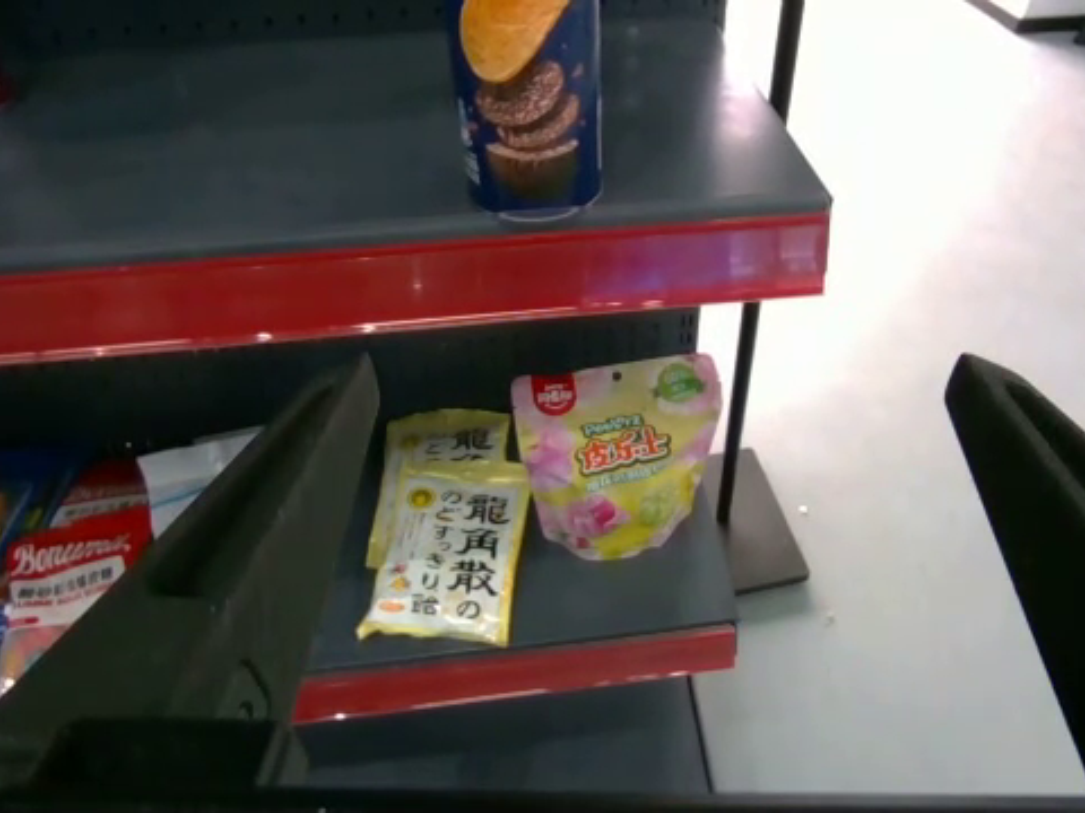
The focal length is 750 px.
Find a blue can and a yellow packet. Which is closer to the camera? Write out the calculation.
Blue can: at (521, 41), depth ≈ 29.4 cm
Yellow packet: at (459, 518), depth ≈ 72.9 cm
Depths: 29.4 < 72.9
Closer to the camera: blue can
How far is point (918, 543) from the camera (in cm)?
133.2
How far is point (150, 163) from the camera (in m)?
0.410
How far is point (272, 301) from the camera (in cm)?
34.6
